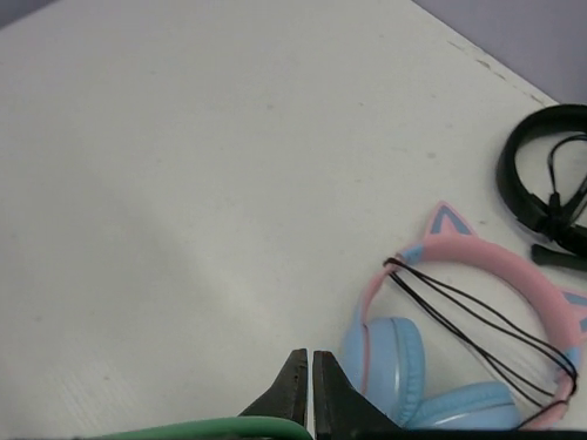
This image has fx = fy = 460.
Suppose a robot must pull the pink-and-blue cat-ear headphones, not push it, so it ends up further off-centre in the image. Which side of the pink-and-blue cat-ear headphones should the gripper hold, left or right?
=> right
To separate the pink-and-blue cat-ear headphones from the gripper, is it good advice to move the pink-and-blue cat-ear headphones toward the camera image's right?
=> yes
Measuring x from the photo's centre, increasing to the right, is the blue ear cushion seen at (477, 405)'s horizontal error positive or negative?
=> positive
